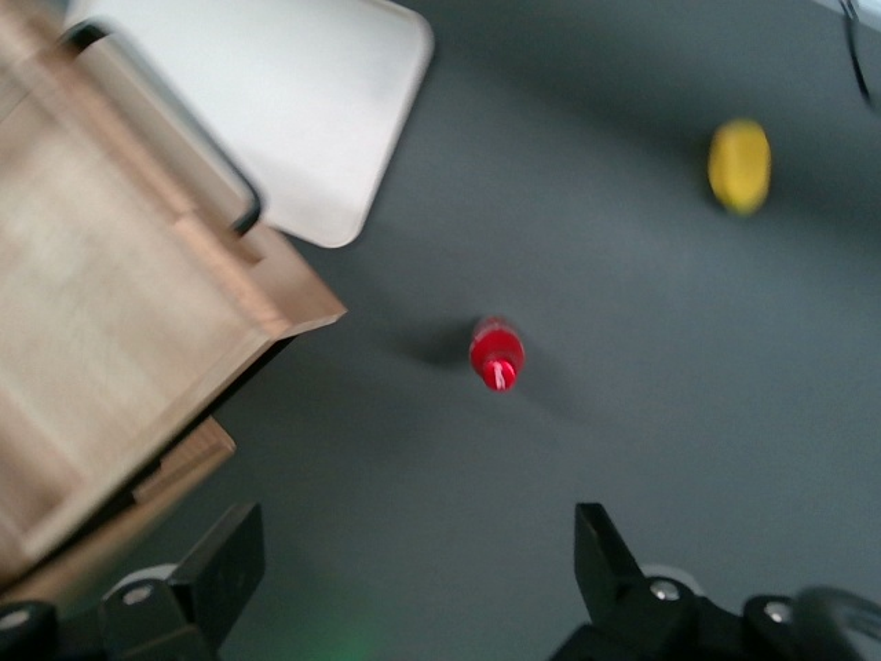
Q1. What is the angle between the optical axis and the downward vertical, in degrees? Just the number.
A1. 10

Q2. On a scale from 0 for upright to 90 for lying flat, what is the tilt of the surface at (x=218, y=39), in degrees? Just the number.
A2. 90

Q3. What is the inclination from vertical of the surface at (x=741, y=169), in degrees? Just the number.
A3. 87

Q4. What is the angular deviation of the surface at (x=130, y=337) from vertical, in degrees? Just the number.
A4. 83

